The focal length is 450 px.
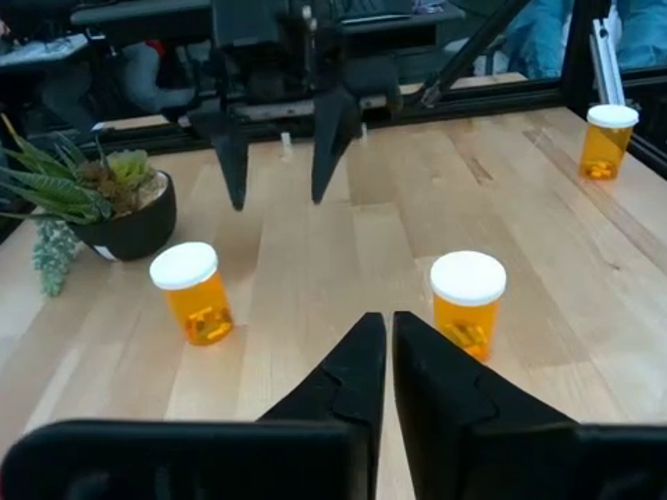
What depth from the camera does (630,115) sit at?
0.426 m

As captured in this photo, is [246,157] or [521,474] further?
[246,157]

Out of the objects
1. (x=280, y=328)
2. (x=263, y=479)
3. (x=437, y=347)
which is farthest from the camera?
(x=280, y=328)

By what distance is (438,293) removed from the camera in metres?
0.269

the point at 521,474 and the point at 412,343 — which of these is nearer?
the point at 521,474

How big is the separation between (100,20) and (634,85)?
93.0 cm

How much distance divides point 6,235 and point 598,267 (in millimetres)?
590

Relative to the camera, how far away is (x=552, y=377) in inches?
10.95

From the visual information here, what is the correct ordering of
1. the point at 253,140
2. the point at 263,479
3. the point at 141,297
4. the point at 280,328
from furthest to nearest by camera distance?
the point at 253,140, the point at 141,297, the point at 280,328, the point at 263,479

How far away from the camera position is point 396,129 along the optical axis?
62.5cm

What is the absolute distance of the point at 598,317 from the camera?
314 millimetres

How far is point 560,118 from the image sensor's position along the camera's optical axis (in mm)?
596

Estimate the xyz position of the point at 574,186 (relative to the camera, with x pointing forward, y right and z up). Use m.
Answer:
(0.457, 0.250, 0.066)

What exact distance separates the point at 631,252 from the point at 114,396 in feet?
1.356

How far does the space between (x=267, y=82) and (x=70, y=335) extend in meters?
0.253

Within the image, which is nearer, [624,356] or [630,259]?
[624,356]

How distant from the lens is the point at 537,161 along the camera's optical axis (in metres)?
0.507

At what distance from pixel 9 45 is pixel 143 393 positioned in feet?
6.576

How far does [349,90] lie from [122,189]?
0.218 metres

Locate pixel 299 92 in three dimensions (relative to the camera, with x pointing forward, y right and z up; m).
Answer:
(0.348, -0.026, 0.121)

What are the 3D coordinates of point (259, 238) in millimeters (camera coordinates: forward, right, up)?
(446, -73, 11)

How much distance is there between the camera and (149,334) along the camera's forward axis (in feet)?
1.160

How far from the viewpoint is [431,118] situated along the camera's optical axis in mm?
631
